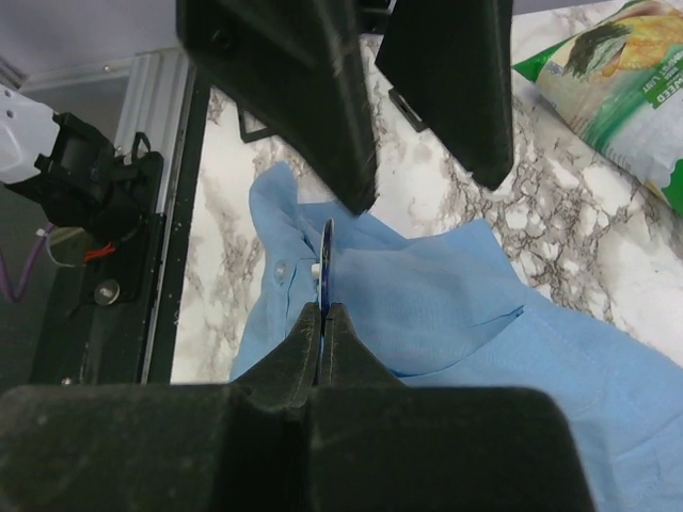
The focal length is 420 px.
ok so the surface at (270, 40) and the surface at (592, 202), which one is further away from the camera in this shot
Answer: The surface at (592, 202)
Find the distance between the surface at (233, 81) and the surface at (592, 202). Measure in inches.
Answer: 16.2 inches
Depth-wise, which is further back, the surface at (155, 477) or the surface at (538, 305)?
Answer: The surface at (538, 305)
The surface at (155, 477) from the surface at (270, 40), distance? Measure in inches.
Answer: 4.1 inches
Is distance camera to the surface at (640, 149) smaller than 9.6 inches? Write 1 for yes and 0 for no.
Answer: 0
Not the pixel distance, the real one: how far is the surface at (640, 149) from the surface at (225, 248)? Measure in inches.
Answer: 16.8 inches
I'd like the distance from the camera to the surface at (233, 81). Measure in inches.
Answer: 4.8 inches
